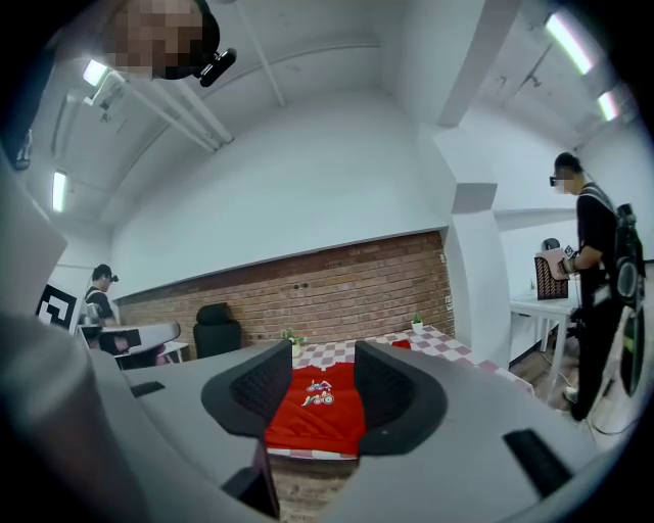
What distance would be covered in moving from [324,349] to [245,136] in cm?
204.2

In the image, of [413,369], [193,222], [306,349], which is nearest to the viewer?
[413,369]

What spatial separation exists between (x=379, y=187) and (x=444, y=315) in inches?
40.89

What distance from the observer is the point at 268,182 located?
108.2 centimetres

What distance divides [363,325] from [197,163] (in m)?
2.346

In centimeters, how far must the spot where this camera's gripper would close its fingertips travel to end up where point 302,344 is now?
112.8

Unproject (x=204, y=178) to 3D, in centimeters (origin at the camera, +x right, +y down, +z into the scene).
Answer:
(-120.9, -90.8, 121.6)

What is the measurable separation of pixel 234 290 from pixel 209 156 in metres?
1.481

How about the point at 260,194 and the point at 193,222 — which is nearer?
the point at 260,194

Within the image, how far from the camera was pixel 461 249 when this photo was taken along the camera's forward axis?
79.1cm

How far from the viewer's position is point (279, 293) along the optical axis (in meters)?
1.146

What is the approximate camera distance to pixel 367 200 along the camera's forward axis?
37.80 inches

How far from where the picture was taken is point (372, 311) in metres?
1.036

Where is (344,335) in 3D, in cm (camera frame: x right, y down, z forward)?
(15.5, 49.4, 105.0)

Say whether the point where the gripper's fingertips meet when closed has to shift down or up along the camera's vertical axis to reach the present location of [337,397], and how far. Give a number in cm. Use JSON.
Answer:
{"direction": "down", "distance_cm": 43.6}

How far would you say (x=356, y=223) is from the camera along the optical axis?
961 mm

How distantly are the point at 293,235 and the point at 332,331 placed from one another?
731 millimetres

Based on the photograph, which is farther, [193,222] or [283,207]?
[193,222]

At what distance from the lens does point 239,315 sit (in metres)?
1.185

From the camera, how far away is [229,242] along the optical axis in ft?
3.593

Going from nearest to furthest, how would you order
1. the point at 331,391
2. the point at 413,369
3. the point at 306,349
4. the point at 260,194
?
the point at 413,369 < the point at 331,391 < the point at 306,349 < the point at 260,194

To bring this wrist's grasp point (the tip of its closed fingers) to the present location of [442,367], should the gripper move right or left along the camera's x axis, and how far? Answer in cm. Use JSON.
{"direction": "right", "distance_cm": 6.6}

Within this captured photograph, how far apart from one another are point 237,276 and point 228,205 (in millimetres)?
604

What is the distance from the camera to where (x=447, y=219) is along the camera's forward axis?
86.3 centimetres

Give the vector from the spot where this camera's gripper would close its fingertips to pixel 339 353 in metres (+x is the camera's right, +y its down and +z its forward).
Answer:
(0.106, 0.473, 0.751)

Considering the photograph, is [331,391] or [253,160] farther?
[253,160]

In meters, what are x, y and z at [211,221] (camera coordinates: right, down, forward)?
(-0.982, -0.402, 1.147)
